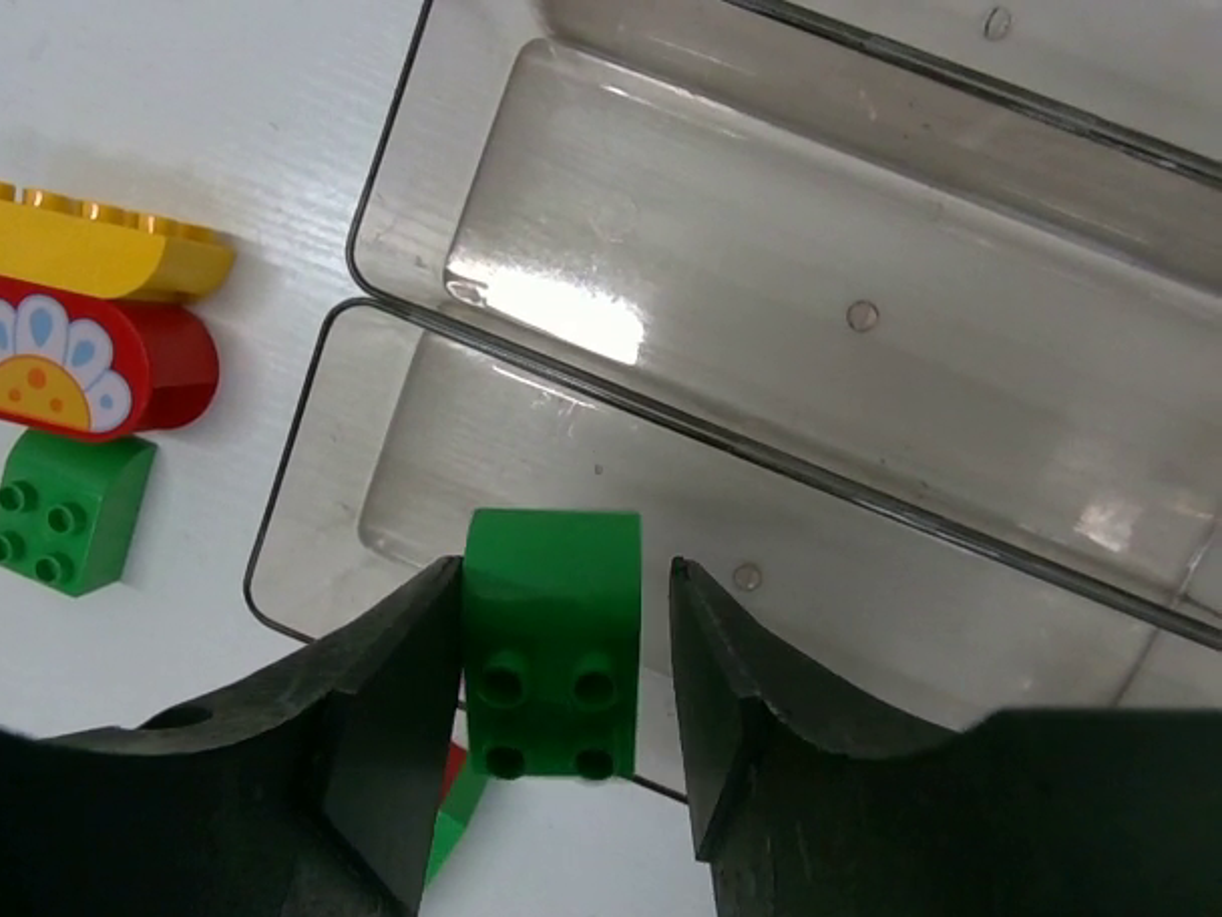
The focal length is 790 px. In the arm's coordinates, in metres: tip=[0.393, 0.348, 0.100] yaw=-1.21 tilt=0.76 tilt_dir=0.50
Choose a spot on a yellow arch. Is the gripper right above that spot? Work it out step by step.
Yellow arch: pixel (87, 232)
Spot straight below the gripper: (565, 578)
Error right in the image: about -0.131 m
Error up in the image: about 0.075 m
Image right, in the arm's axes = (cos(yaw), sin(yaw)) = (cos(-1.21), sin(-1.21)) = (0.353, -0.936)
Image up, in the arm's axes = (-sin(yaw), cos(yaw)) = (0.936, 0.353)
Move = error right * image right + error up * image up = -0.131 * (0.353, -0.936) + 0.075 * (0.936, 0.353) = (0.024, 0.149) m
New position = tip + move = (0.393, 0.348) + (0.024, 0.149) = (0.417, 0.497) m
Distance to move = sqrt(0.024^2 + 0.149^2) = 0.151 m
Lined up (within 0.02 m)? 0.151 >= 0.02, so no
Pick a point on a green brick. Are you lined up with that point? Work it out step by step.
Green brick: pixel (67, 513)
Spot straight below the gripper: (565, 578)
Error right in the image: about -0.155 m
Error up in the image: about 0.000 m
Image right, in the arm's axes = (cos(yaw), sin(yaw)) = (cos(-1.21), sin(-1.21)) = (0.353, -0.936)
Image up, in the arm's axes = (-sin(yaw), cos(yaw)) = (0.936, 0.353)
Move = error right * image right + error up * image up = -0.155 * (0.353, -0.936) + 0.000 * (0.936, 0.353) = (-0.055, 0.145) m
New position = tip + move = (0.393, 0.348) + (-0.055, 0.145) = (0.338, 0.493) m
Distance to move = sqrt((-0.055)^2 + 0.145^2) = 0.155 m
Lined up (within 0.02 m)? 0.155 >= 0.02, so no
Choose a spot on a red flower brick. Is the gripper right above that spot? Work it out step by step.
Red flower brick: pixel (57, 362)
Spot straight below the gripper: (565, 578)
Error right in the image: about -0.143 m
Error up in the image: about 0.042 m
Image right, in the arm's axes = (cos(yaw), sin(yaw)) = (cos(-1.21), sin(-1.21)) = (0.353, -0.936)
Image up, in the arm's axes = (-sin(yaw), cos(yaw)) = (0.936, 0.353)
Move = error right * image right + error up * image up = -0.143 * (0.353, -0.936) + 0.042 * (0.936, 0.353) = (-0.011, 0.149) m
New position = tip + move = (0.393, 0.348) + (-0.011, 0.149) = (0.382, 0.497) m
Distance to move = sqrt((-0.011)^2 + 0.149^2) = 0.149 m
Lined up (within 0.02 m)? 0.149 >= 0.02, so no
